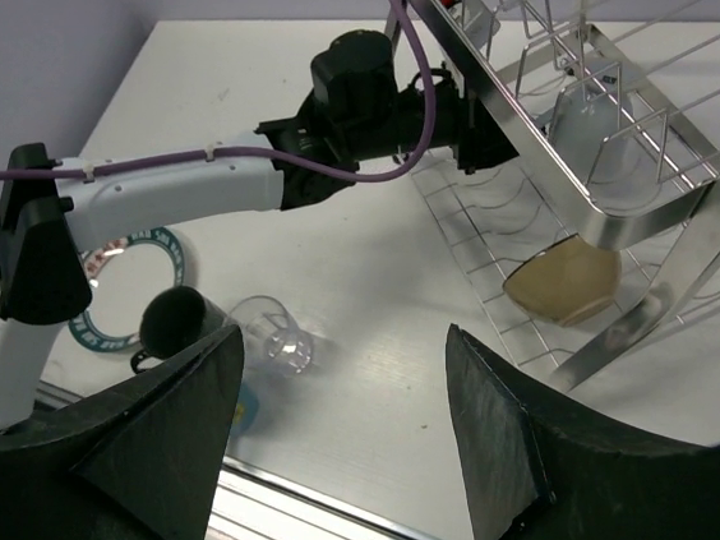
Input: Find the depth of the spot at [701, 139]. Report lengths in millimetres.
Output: 519
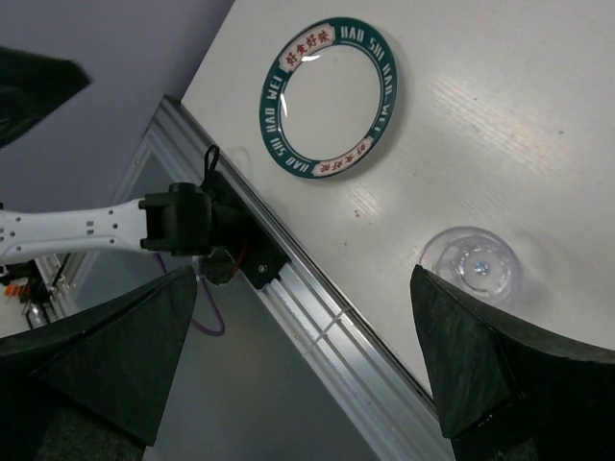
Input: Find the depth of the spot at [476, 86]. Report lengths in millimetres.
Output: 393
